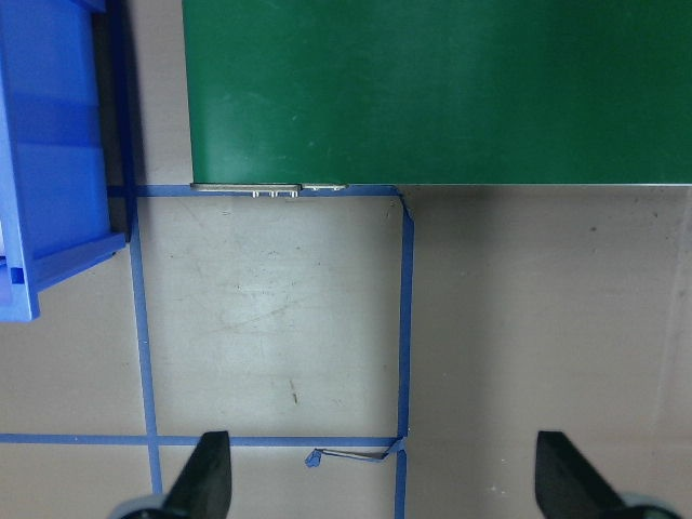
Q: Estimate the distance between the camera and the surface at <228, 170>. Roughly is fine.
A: approx. 36 centimeters
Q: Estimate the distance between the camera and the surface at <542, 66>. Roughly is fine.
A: approx. 34 centimeters
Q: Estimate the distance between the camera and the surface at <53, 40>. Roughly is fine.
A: approx. 35 centimeters
